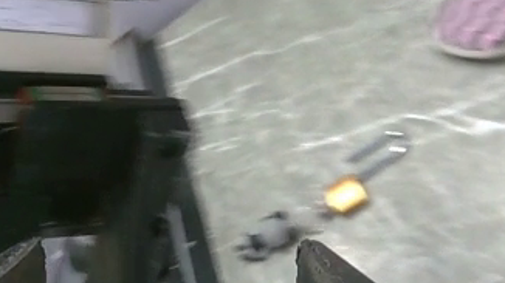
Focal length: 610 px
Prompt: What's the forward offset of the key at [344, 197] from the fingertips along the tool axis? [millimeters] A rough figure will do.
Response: 236 millimetres.

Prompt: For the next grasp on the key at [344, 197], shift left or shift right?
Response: Right.

